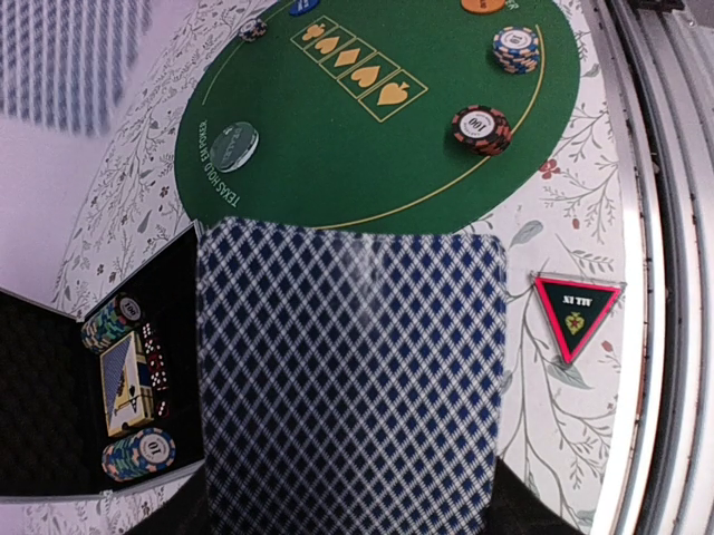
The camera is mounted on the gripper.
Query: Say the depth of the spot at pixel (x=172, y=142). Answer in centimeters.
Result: 45.3 centimeters
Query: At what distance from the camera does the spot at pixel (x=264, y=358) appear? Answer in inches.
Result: 2.6 inches
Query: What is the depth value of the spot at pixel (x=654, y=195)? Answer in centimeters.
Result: 23.2 centimeters
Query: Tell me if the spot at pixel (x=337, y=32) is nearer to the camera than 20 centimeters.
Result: No
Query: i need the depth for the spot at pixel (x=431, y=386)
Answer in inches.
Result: 2.5 inches
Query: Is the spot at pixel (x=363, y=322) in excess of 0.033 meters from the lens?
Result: Yes
